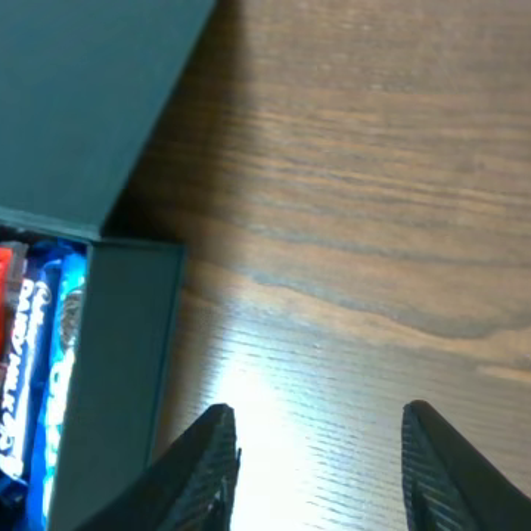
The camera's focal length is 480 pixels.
Input: How long is the blue packet near (x=30, y=334) physically (cm)?
Output: Estimated 14.0 cm.
